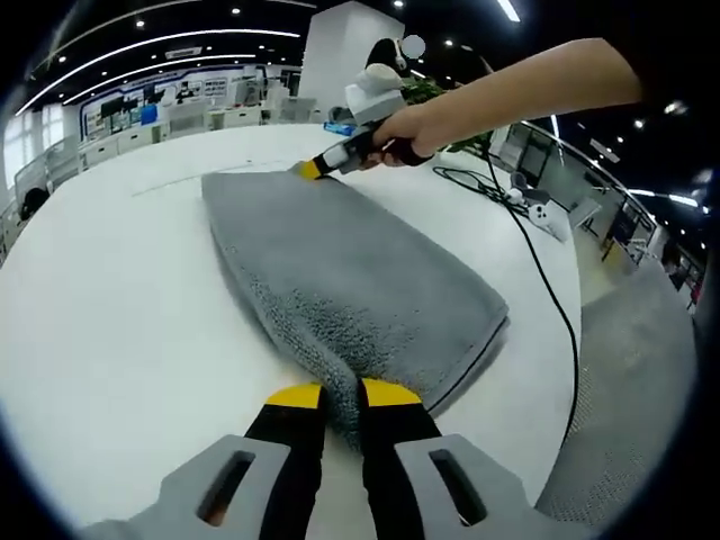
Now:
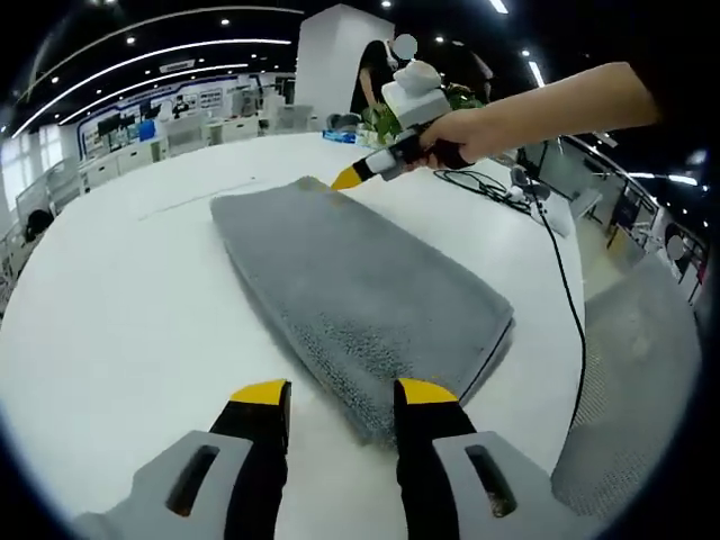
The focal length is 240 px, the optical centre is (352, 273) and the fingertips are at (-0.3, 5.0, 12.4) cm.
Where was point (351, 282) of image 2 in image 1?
[335, 264]
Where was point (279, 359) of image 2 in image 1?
[253, 339]
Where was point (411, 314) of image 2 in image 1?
[396, 302]
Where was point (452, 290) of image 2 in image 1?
[444, 282]
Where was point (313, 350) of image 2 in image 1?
[280, 324]
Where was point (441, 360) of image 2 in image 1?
[426, 353]
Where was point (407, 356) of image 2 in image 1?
[385, 345]
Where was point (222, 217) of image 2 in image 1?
[211, 195]
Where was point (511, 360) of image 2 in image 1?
[504, 359]
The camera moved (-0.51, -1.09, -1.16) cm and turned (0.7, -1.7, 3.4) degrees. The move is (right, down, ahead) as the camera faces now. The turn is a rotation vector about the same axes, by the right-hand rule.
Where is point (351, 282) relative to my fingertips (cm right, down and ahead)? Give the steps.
Match in image 1: (335, 264)
Lens distortion: small
Corrected for the turn = (335, 264) rotated by (-0.7, 1.7, -3.4) degrees = (342, 268)
Shift in y = 268 − 282 = -14 px
Pixels from centre = 268 − 273 = -5 px
Depth = (focal length × move down − pixels from centre × move ahead) / shift = (240 × (-1.09) − (-5) × (-1.16)) / (-14) = (-261.6 − 5.8) / (-14) = -267.4 / (-14) = 19.1 cm
Right of the camera = (x − centre x) × depth / focal length = (351 − 352) × 19.1 / 240 = -0.1 cm
Down from the camera = (y − centre y) × depth / focal length = (282 − 273) × 19.1 / 240 = 0.7 cm
From the fingertips = (right, down, depth) − fingertips = (-0.1, 0.7, 19.1) − (-0.3, 5.0, 12.4) = (0.2, -4.3, 6.7) cm
If I closed now, would that point be between the fingertips? no
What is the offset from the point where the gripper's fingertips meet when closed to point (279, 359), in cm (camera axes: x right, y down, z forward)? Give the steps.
Match in image 1: (253, 339)
Lens distortion: too large to triangulate
Depth by eye ≈ 15.1 cm
Right of the camera ≈ -5.0 cm
Down from the camera ≈ 5.9 cm
From the fingertips = (right, down, depth) − fingertips = (-5.0, 5.9, 15.1) − (-0.3, 5.0, 12.4) = (-4.7, 0.9, 2.7) cm
If I closed now, would that point be between the fingertips? no
